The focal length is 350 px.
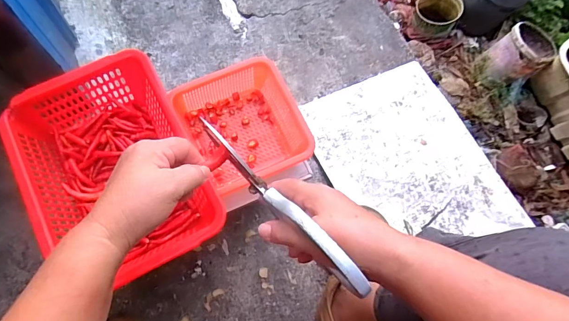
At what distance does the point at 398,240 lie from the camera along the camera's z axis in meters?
0.28

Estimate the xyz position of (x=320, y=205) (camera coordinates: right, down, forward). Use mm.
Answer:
(28, 37, 296)

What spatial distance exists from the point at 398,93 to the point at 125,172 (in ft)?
2.48

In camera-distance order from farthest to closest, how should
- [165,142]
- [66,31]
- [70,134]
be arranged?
[66,31]
[70,134]
[165,142]

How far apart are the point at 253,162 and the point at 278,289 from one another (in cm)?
30.1

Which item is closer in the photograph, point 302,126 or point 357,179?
point 302,126

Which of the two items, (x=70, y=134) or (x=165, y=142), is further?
(x=70, y=134)

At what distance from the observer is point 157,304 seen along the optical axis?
0.67 metres

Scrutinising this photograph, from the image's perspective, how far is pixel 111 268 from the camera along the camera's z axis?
0.25 meters

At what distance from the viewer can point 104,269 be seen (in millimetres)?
243

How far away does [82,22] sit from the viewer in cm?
75.3

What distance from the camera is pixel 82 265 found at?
9.20 inches

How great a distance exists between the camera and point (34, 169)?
426 mm

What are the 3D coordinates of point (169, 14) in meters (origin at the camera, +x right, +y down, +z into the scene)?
(-0.294, -0.373, 0.869)

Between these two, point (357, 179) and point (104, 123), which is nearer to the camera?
point (104, 123)

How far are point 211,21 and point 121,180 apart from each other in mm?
721

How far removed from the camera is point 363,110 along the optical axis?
0.85m

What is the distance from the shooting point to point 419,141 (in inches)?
33.76

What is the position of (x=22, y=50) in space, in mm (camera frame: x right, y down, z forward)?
(-397, -168, 487)

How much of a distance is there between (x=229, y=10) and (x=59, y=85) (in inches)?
21.62

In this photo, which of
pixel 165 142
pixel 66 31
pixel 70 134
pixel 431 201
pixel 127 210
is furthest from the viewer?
pixel 431 201

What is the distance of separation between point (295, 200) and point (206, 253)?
0.45 meters

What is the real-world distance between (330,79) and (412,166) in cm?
27.7
